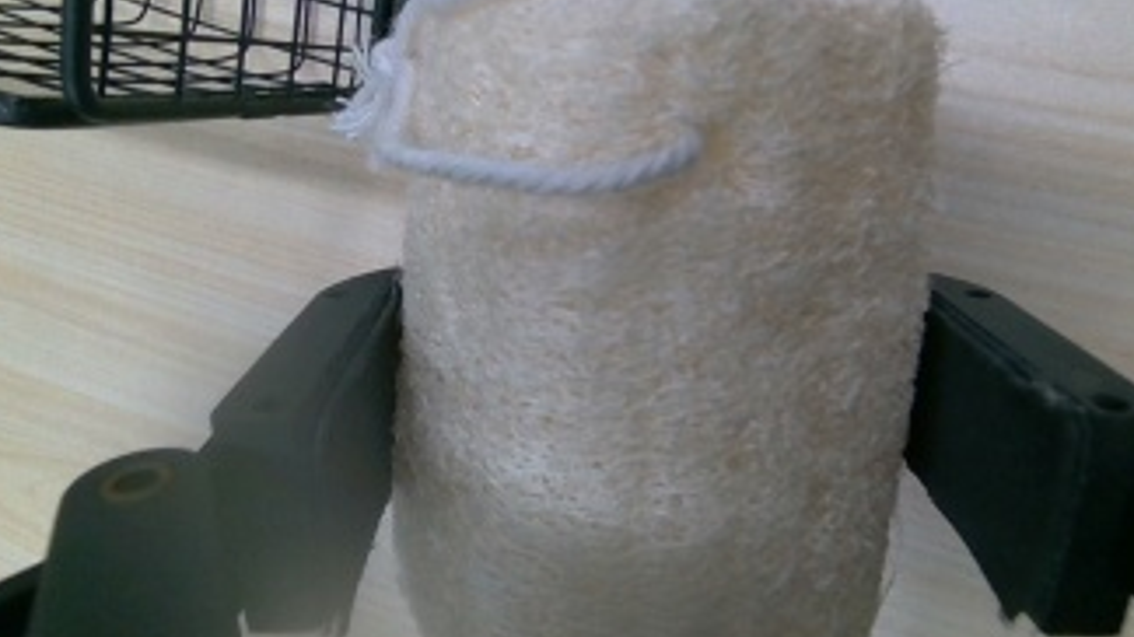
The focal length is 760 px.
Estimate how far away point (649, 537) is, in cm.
7.3
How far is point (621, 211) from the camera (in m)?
0.066
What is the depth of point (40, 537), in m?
0.213
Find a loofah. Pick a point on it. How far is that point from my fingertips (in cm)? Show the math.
Where the fingertips would meet: at (640, 316), depth ≈ 11.2 cm
Loofah: at (659, 344), depth ≈ 6.9 cm
Ahead = object depth - fingertip depth = 6.9 - 11.2 = -4.3 cm
Right of the fingertips ≈ -0.2 cm
Down from the fingertips ≈ 0.0 cm
Straight-line distance = √(ahead² + right² + down²) = √((-4.3)² + (-0.2)² + 0.0²) = 4.3 cm
